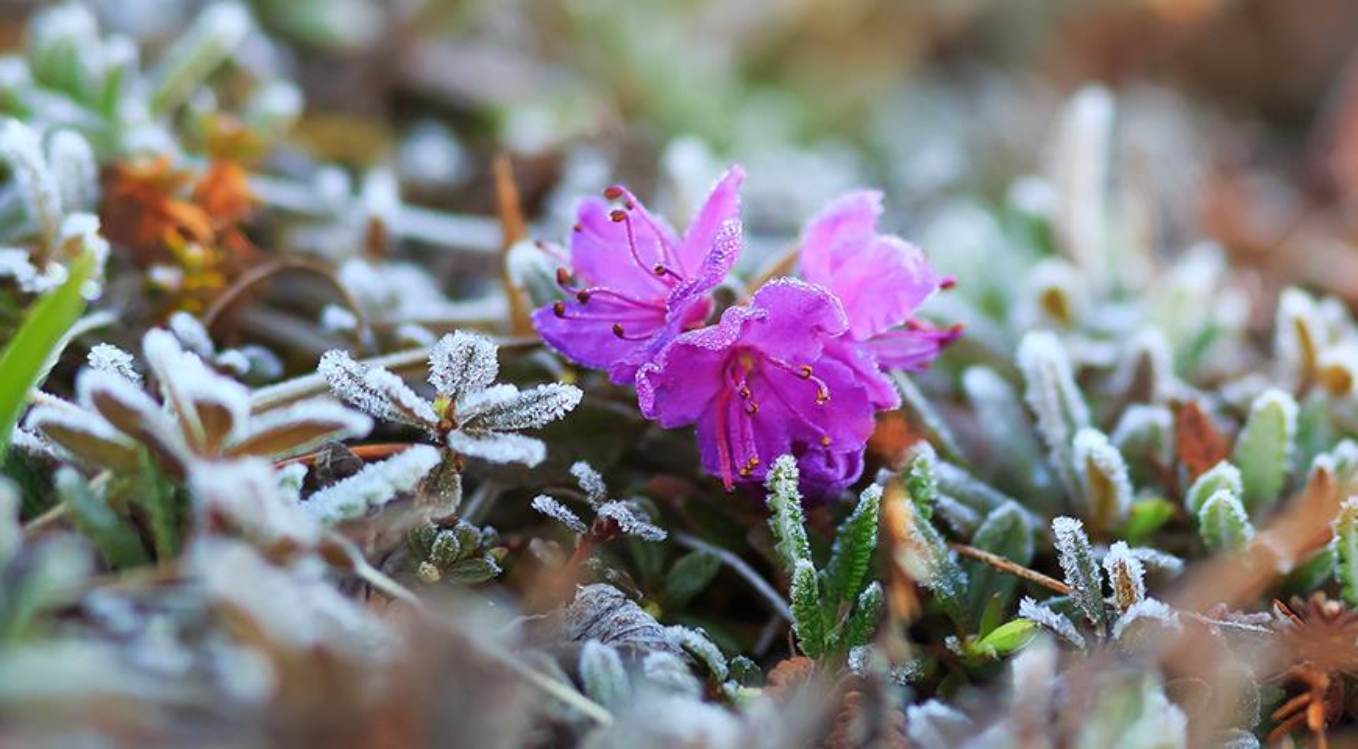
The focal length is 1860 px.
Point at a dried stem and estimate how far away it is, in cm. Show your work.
Location: (1012, 567)
Edges: (949, 543), (1070, 590)
Size in pixels = √((1070 − 949)² + (590 − 543)²) = 130 px
Physical size ≈ 1.0 cm
Distance from the camera = focal length × physical size / size in pixels = 1860 × 1.0 / 130 = 14.3 cm
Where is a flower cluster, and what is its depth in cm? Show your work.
Location: (753, 342)
Edges: (562, 289), (921, 367)
Size in pixels = √((921 − 562)² + (367 − 289)²) = 367 px
Physical size ≈ 2.8 cm
Distance from the camera = focal length × physical size / size in pixels = 1860 × 2.8 / 367 = 14.2 cm
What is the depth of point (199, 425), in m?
0.131
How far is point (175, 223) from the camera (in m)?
0.166
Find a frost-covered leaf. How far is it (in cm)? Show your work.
Location: (1052, 398)
Edges: (1037, 331), (1074, 493)
Size in pixels = √((1074 − 1037)² + (493 − 331)²) = 166 px
Physical size ≈ 1.4 cm
Distance from the camera = focal length × physical size / size in pixels = 1860 × 1.4 / 166 = 15.7 cm
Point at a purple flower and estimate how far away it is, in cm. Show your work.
Location: (765, 387)
Edges: (637, 375), (871, 403)
Size in pixels = √((871 − 637)² + (403 − 375)²) = 236 px
Physical size ≈ 1.8 cm
Distance from the camera = focal length × physical size / size in pixels = 1860 × 1.8 / 236 = 14.2 cm
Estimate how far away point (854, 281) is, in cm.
14.6
